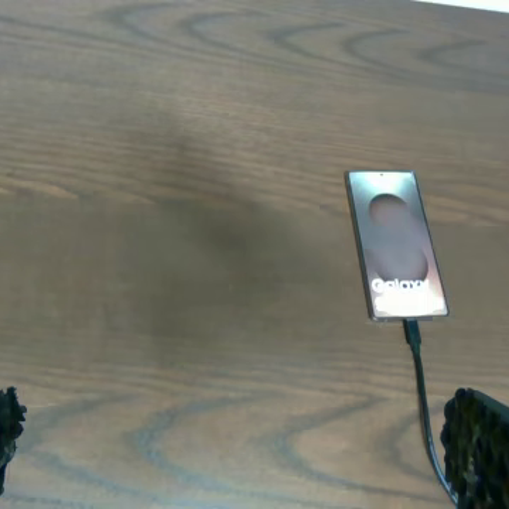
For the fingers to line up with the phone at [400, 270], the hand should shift 6.6 inches right.
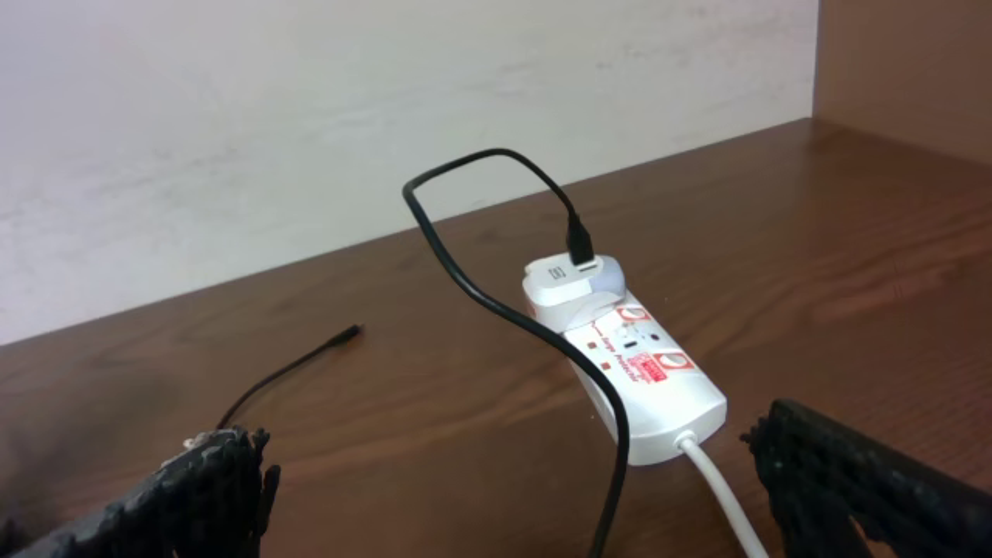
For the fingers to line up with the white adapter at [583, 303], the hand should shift 2.4 inches right.
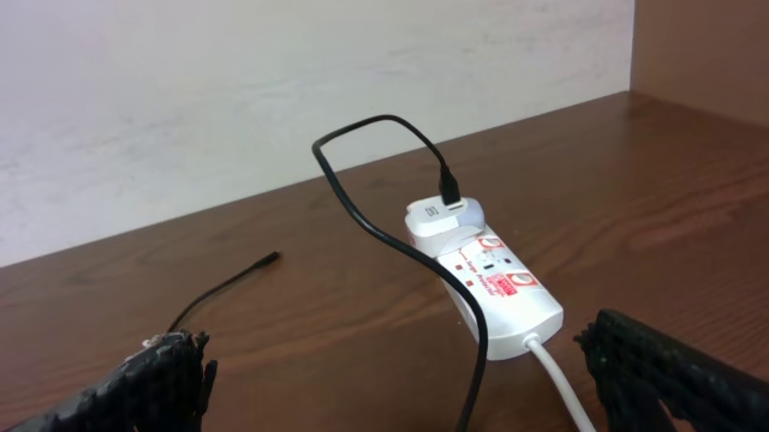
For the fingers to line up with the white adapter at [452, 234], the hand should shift 2.4 inches right.
